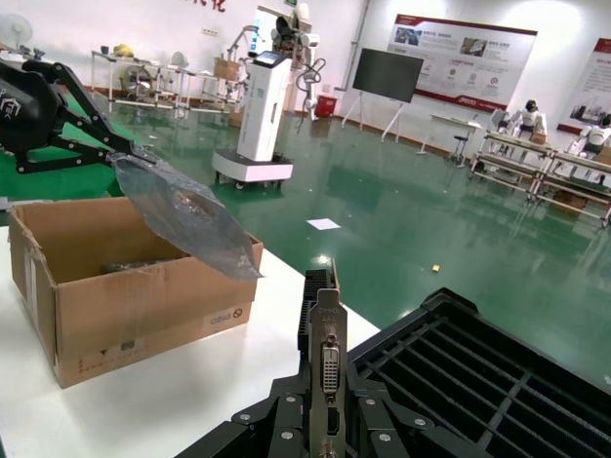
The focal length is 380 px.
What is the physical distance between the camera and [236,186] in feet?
11.385

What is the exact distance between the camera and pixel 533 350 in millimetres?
542

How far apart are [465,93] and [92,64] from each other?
222.94 inches

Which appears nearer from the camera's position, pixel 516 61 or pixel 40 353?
pixel 40 353

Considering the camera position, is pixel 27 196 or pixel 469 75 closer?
pixel 27 196

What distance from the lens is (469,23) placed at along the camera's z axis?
6.151 m

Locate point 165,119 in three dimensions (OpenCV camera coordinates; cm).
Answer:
(-190.9, -149.7, 521.4)

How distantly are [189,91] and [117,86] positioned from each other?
0.996 m

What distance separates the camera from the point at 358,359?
0.461 metres

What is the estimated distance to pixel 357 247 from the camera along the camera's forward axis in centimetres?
285.3

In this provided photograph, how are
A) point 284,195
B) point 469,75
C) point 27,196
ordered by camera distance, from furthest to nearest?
point 469,75, point 284,195, point 27,196

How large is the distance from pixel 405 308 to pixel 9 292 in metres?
1.936

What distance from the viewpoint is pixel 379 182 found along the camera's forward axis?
461.7cm

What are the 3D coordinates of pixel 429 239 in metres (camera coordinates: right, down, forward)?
(1.087, 0.090, 3.335)

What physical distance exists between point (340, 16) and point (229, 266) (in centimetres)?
766.0

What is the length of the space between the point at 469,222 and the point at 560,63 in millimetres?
3416

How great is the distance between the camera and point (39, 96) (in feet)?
1.164

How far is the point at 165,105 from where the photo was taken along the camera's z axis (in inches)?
221.13

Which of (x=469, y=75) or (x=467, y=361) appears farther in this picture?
(x=469, y=75)

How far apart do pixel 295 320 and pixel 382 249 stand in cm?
224.1

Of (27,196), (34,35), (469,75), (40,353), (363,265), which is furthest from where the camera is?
(469,75)

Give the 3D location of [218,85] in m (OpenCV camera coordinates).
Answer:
(-1.356, -2.237, 5.947)

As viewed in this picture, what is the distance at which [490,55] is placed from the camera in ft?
19.836
